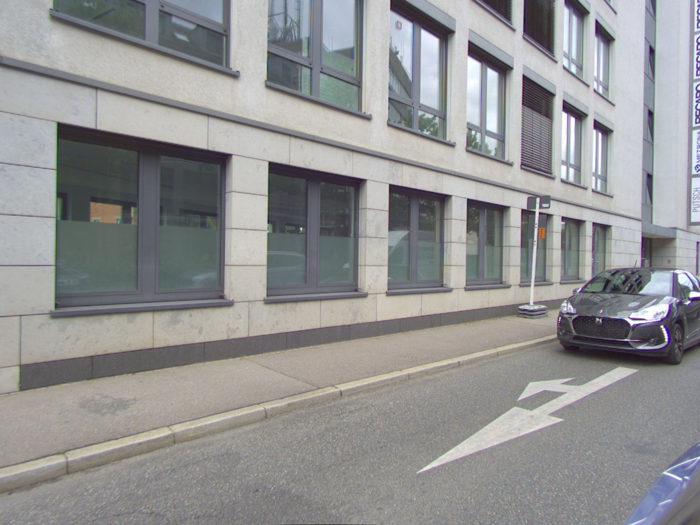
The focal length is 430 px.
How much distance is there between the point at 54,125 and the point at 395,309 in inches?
239

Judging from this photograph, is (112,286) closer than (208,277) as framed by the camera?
Yes

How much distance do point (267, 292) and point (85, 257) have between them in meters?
2.41

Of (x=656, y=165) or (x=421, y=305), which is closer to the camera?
(x=421, y=305)

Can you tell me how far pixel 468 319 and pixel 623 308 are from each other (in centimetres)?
354

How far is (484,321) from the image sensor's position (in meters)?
10.1

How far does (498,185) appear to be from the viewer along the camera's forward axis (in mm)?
11053

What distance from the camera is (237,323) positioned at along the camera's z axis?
6.05 meters

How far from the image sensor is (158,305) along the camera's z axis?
5.30 metres

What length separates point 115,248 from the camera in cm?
519

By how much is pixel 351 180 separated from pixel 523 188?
6129 mm

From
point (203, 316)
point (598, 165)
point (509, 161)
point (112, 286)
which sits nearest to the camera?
point (112, 286)

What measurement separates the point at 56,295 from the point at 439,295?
6960 mm

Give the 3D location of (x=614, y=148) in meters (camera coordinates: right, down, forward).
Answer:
(10.13, -4.21, 17.13)

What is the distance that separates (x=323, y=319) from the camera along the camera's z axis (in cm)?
717

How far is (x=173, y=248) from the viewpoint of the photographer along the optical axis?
5666 millimetres

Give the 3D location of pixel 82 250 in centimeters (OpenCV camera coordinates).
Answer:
(-313, -13, 492)

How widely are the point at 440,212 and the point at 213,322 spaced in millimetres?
5998

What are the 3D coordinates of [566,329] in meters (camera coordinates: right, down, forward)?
(3.72, 1.10, 7.68)

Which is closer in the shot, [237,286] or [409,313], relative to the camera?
[237,286]

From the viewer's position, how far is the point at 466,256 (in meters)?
10.1

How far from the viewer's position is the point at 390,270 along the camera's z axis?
8617 mm

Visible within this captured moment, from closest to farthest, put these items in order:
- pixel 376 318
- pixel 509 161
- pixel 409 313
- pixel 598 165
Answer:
pixel 376 318 → pixel 409 313 → pixel 509 161 → pixel 598 165
